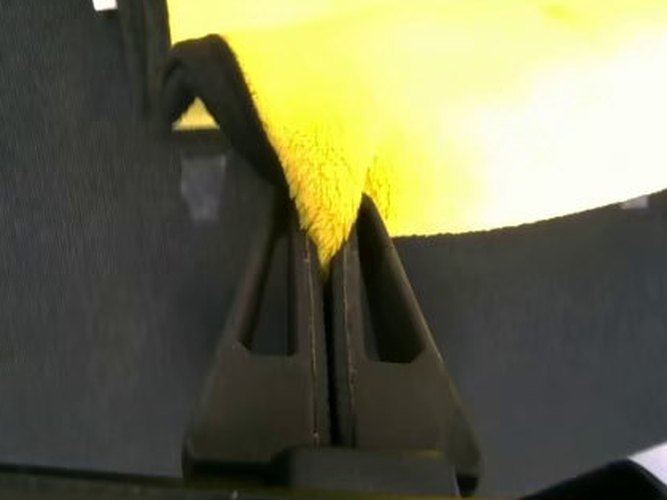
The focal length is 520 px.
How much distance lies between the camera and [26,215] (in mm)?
183

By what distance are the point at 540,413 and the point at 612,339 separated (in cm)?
5.8

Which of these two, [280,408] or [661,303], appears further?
[661,303]

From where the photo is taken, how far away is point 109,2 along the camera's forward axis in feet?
0.580

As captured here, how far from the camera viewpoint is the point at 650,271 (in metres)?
0.309

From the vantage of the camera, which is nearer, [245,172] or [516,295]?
[245,172]

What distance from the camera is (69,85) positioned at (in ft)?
0.588

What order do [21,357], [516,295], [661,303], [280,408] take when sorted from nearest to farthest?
[280,408], [21,357], [516,295], [661,303]

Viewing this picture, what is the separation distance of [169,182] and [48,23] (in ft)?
0.235

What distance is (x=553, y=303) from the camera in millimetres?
289

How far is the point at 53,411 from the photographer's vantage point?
0.661 feet

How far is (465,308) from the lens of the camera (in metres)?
0.268

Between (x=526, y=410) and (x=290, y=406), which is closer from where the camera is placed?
(x=290, y=406)

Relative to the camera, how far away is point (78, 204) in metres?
0.190

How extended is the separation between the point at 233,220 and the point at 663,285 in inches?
9.83

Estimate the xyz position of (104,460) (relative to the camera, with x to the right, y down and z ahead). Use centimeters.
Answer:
(-10.1, 9.4, 21.4)

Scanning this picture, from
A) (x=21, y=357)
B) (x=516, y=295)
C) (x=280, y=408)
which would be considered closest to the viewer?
(x=280, y=408)

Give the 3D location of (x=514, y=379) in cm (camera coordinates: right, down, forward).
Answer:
(9.6, 7.0, 29.1)

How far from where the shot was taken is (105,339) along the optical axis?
205 mm

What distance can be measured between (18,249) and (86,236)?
26mm

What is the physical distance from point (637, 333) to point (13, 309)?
325mm

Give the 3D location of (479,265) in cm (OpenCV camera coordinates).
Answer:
(7.0, 0.8, 26.5)

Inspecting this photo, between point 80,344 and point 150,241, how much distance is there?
0.172ft
